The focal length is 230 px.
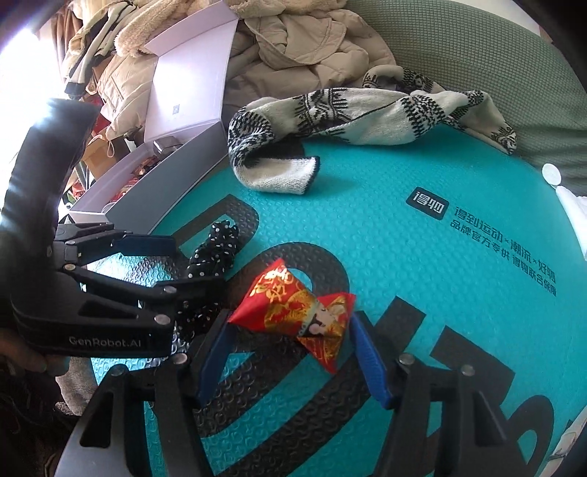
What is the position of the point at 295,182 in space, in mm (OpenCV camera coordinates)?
(4, -66, 203)

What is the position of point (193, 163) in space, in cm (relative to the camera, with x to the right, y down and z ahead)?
(-12.9, -11.8, 26.0)

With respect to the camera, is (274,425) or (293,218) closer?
(274,425)

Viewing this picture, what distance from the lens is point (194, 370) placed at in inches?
2.61

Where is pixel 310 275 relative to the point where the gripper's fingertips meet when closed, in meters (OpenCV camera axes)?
(0.012, -0.022, 0.026)

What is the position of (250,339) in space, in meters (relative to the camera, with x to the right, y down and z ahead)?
(-0.026, 0.054, 0.133)

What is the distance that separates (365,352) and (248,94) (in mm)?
475

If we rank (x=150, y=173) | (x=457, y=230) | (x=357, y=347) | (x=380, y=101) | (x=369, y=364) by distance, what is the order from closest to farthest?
(x=369, y=364), (x=357, y=347), (x=457, y=230), (x=150, y=173), (x=380, y=101)

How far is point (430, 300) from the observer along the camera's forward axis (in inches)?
4.93

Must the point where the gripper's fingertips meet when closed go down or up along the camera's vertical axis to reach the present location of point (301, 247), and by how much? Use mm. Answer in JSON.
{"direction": "up", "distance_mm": 42}

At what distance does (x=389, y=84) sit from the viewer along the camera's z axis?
0.325 metres

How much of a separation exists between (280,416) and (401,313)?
9.4cm

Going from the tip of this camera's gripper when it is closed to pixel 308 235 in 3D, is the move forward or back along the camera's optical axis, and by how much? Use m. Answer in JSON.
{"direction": "forward", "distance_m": 0.050}

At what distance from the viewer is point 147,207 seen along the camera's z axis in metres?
0.210

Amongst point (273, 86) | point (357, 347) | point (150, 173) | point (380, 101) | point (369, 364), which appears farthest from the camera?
point (273, 86)

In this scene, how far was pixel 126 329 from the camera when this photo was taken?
7.0 centimetres

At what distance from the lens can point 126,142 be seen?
462mm

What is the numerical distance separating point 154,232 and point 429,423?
29.3 centimetres

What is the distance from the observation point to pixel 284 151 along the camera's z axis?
0.849ft

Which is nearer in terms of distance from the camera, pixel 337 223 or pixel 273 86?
pixel 337 223

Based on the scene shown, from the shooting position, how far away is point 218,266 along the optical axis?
0.518 feet

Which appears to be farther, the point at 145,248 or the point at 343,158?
the point at 343,158

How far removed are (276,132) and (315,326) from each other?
0.246 m

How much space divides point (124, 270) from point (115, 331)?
16.4cm

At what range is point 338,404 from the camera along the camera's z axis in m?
0.100

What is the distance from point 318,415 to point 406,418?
70 millimetres

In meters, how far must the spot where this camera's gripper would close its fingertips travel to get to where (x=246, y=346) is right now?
0.036
